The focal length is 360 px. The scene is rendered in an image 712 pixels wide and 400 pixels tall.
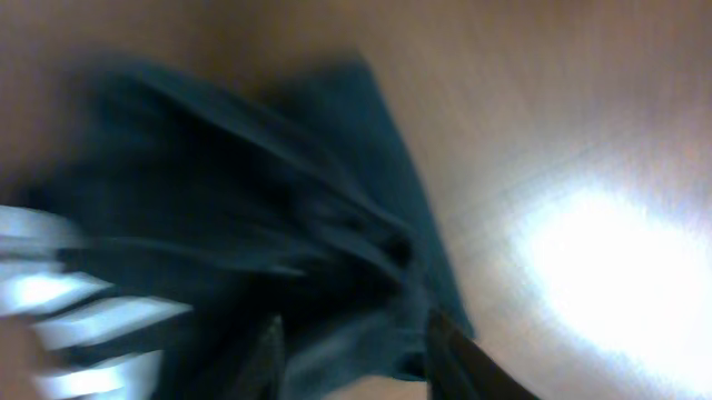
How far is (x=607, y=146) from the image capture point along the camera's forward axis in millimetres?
243

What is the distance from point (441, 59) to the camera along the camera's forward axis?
0.23 m

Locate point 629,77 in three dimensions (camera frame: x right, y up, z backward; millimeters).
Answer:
(184, 84, -241)

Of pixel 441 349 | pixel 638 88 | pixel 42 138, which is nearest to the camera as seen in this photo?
pixel 441 349

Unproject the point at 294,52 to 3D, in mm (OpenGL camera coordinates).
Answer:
(-40, 93, -226)

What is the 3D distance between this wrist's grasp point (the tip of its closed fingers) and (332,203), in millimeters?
137

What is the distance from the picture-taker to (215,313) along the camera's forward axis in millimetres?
227

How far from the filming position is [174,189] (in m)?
0.22

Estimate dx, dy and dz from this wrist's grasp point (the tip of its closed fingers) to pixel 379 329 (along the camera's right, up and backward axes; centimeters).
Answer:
(1.6, -5.0, -13.8)

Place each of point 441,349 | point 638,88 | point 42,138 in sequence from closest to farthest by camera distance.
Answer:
point 441,349, point 42,138, point 638,88

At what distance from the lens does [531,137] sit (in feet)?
0.78

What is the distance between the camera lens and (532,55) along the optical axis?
0.774ft

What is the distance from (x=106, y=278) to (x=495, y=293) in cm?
24.8

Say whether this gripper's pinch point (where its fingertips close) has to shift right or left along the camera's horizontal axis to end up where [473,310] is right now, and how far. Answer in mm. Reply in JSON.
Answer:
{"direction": "right", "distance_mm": 79}

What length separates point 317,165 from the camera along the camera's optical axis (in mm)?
225

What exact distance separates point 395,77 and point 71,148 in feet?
0.68

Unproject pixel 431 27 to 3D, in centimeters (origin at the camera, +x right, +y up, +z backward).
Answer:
(4.7, 11.2, -23.1)

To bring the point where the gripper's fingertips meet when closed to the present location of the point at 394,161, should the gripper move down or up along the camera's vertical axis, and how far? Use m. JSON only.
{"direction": "up", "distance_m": 0.059}

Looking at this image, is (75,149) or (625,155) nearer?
(75,149)

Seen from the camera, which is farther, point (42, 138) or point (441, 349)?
point (42, 138)

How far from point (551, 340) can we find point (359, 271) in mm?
143

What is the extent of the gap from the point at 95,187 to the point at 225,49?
0.12 m

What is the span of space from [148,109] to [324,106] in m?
0.11

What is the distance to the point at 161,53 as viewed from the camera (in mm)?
221

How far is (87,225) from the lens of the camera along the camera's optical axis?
0.22 metres

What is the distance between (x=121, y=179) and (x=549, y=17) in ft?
0.96

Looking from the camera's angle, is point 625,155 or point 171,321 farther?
point 625,155
